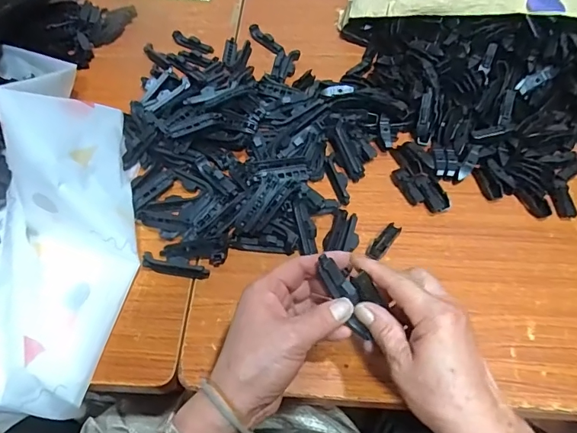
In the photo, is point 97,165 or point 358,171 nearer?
point 97,165

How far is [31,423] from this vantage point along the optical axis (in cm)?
54.9

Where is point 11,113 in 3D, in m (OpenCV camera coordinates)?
(-0.252, -0.093, 0.382)

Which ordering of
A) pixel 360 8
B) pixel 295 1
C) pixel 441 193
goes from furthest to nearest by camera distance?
pixel 295 1 → pixel 360 8 → pixel 441 193

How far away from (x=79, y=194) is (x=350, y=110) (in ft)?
1.106

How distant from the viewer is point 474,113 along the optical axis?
0.549 meters

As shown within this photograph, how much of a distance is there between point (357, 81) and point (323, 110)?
0.098 meters

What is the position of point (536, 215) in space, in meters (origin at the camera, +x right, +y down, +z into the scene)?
(0.277, -0.001, 0.492)

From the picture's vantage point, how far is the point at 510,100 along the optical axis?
0.550 meters

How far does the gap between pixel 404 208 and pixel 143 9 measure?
0.572 meters

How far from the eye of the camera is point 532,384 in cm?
39.5

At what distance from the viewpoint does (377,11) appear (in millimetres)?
631

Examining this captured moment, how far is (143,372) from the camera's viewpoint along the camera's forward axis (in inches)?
15.89

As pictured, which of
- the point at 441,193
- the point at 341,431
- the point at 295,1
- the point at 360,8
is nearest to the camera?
the point at 341,431

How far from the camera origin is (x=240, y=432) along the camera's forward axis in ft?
0.975

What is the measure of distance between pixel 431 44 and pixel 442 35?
0.076 ft

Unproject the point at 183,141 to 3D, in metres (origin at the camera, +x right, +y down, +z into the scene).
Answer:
(-0.132, -0.094, 0.534)

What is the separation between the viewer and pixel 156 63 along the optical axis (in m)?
0.646

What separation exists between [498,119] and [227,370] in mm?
457

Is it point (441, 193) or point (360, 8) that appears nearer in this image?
point (441, 193)

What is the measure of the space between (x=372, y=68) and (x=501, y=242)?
1.034 ft

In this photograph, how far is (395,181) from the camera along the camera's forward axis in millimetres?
523

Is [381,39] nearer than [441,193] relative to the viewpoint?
No
